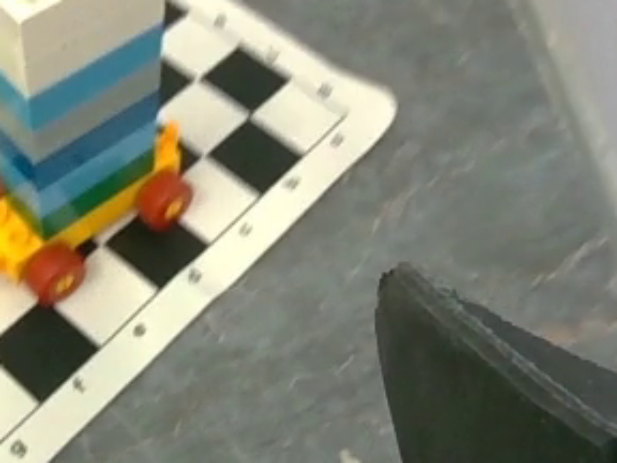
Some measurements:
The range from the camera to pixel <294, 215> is 46 cm.
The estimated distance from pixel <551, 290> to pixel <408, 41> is 17 cm.
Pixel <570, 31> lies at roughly 56 cm from the camera.
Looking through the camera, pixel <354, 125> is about 49 cm away.
